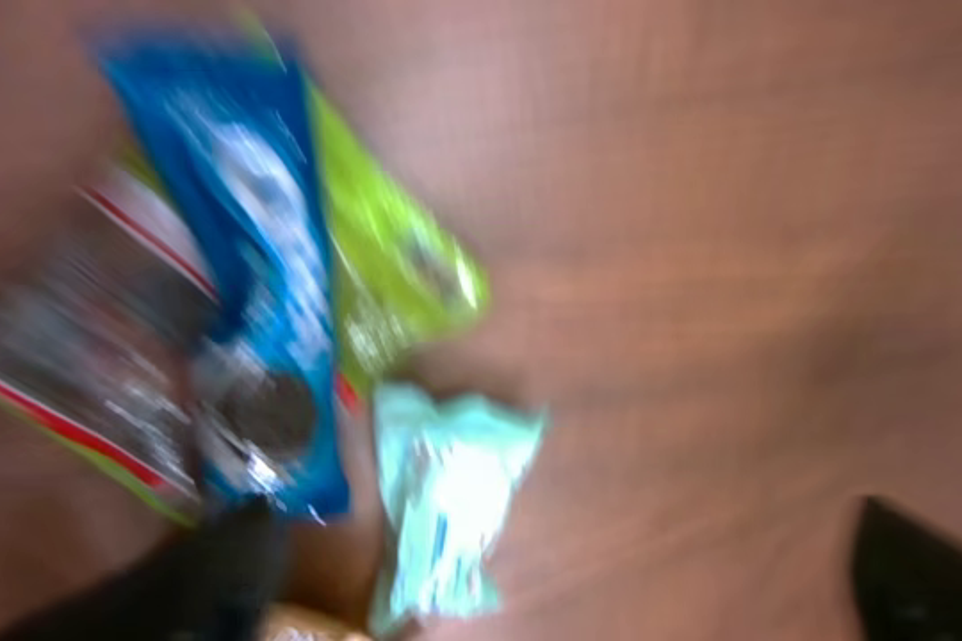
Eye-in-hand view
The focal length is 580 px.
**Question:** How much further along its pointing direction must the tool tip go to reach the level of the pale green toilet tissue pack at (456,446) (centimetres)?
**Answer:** roughly 15.2 centimetres

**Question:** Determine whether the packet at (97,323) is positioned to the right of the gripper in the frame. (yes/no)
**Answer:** no

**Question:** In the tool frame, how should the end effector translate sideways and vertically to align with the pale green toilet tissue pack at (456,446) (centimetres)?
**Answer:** left 4.7 centimetres, down 10.3 centimetres

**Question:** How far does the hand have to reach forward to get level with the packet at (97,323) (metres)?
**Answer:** roughly 0.125 metres

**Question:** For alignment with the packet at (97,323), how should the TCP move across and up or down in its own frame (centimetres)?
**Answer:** left 17.5 centimetres, down 2.4 centimetres

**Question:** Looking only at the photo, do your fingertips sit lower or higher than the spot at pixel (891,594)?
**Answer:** higher

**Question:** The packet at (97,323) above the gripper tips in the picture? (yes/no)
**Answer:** yes

